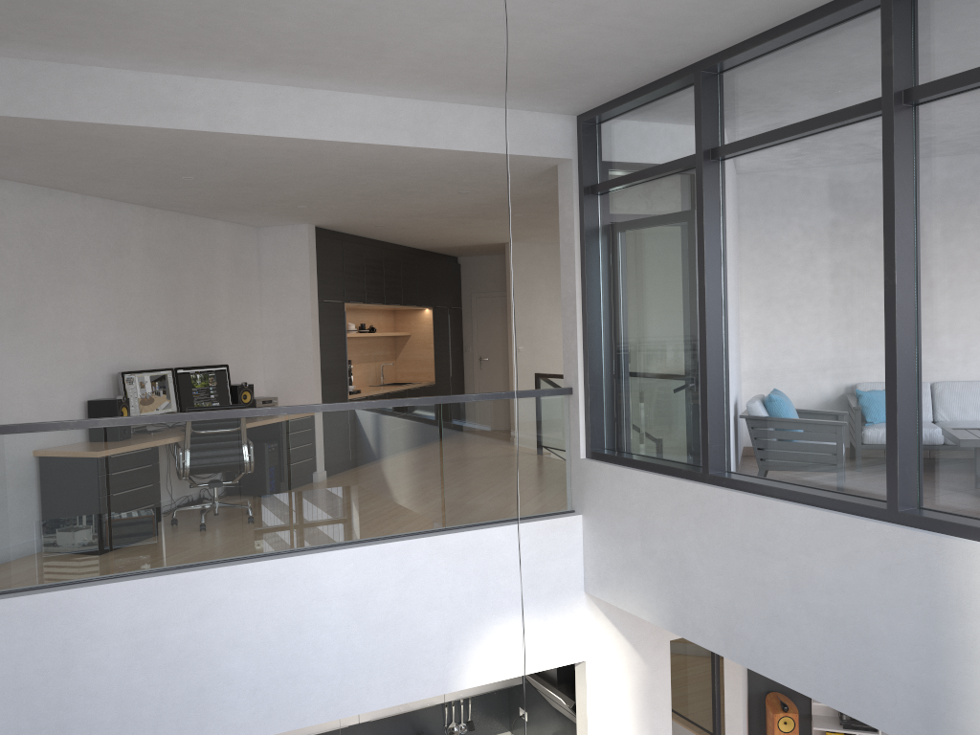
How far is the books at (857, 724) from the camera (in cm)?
844.3
